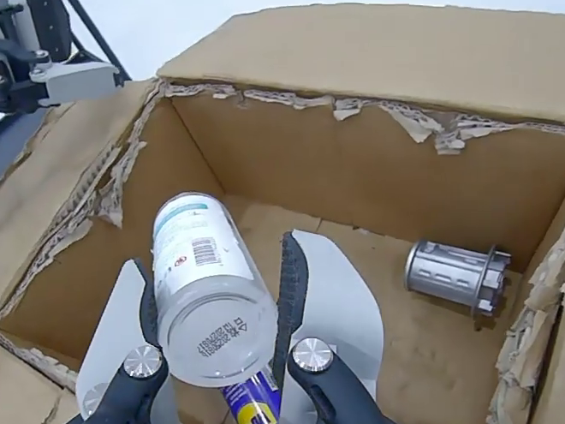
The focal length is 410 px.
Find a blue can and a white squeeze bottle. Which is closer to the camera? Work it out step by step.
Blue can: at (253, 403), depth ≈ 30.1 cm
White squeeze bottle: at (215, 305), depth ≈ 10.5 cm
Depths: 10.5 < 30.1
Closer to the camera: white squeeze bottle
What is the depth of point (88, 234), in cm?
30.9
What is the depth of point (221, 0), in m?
1.97
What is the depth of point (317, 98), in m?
0.27
